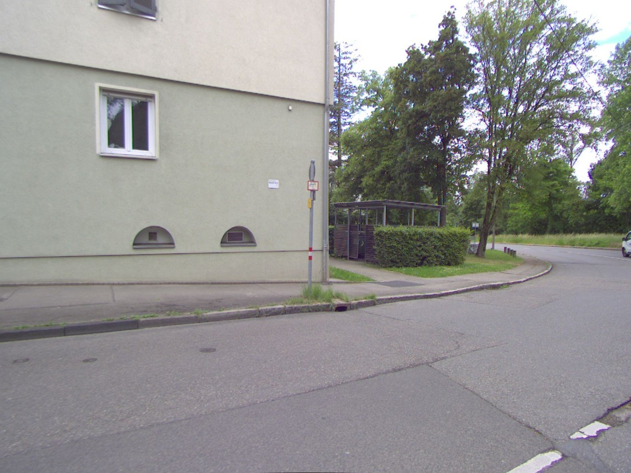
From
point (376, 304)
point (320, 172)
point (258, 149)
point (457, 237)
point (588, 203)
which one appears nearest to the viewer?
point (376, 304)

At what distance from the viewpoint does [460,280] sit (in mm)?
12273

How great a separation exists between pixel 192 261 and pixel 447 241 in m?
12.3

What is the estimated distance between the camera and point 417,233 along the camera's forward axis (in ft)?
55.9

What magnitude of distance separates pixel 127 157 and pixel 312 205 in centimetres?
475

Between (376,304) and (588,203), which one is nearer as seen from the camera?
(376,304)

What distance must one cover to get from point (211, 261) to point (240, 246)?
81cm

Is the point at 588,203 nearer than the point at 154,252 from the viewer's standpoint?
No

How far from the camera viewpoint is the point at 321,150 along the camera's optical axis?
1071 centimetres

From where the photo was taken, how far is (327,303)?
8426mm

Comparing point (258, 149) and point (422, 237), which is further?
point (422, 237)

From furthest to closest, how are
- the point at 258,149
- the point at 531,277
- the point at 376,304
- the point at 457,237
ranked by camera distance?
the point at 457,237 → the point at 531,277 → the point at 258,149 → the point at 376,304

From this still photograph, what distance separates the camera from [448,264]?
652 inches

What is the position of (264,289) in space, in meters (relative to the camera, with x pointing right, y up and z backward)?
(-1.17, -1.17, -8.87)

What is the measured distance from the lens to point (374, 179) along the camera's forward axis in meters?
31.9

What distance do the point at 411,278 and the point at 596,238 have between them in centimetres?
3884

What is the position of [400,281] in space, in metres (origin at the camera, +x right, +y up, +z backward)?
(2.55, -1.29, -11.64)

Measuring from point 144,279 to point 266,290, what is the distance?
9.41 feet

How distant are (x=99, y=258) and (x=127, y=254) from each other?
0.57m

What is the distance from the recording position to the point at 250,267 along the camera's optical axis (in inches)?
399

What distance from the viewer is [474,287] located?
1155 centimetres

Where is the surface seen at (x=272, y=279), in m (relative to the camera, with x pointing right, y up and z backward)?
(-1.14, -1.10, -10.29)

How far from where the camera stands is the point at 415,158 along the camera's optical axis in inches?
977
